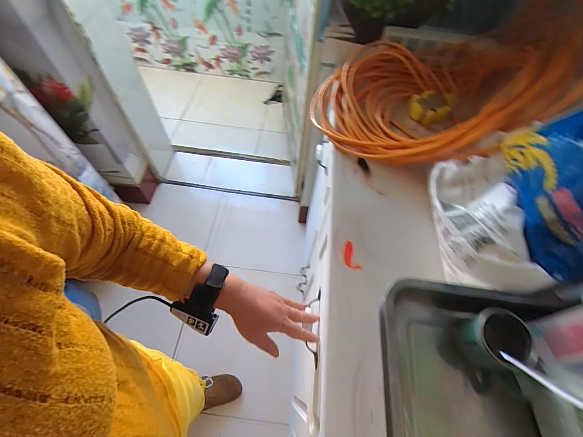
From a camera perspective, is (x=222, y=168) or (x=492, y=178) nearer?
(x=492, y=178)

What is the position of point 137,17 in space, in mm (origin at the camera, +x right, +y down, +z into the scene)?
(-1092, -1428, 1931)

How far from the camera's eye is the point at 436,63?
2.150 feet

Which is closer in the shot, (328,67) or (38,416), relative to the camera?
(38,416)

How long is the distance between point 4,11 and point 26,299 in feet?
3.454

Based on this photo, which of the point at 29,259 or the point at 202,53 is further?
the point at 202,53

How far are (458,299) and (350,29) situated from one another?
2.123 ft

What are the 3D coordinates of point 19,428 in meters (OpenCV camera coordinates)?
(-0.155, 0.119, 0.155)

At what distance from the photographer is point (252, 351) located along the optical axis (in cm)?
115.4

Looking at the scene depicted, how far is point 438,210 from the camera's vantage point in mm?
443

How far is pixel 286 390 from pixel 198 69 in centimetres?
234.0

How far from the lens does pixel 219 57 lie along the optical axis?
85.14 inches

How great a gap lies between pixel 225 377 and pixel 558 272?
1135mm

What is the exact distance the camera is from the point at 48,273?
18.9 cm

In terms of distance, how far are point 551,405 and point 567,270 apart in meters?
0.157

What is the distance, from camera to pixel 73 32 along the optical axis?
2.947 feet

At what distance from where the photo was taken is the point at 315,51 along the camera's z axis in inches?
36.15

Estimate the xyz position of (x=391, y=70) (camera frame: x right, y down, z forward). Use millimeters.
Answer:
(240, -355, 653)

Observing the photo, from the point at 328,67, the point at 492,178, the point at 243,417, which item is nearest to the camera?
the point at 492,178

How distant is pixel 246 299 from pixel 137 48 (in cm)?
248.8

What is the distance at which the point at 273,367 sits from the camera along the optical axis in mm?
1123

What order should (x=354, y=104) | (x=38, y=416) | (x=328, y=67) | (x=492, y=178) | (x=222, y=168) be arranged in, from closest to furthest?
1. (x=38, y=416)
2. (x=492, y=178)
3. (x=354, y=104)
4. (x=328, y=67)
5. (x=222, y=168)

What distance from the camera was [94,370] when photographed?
0.201 meters
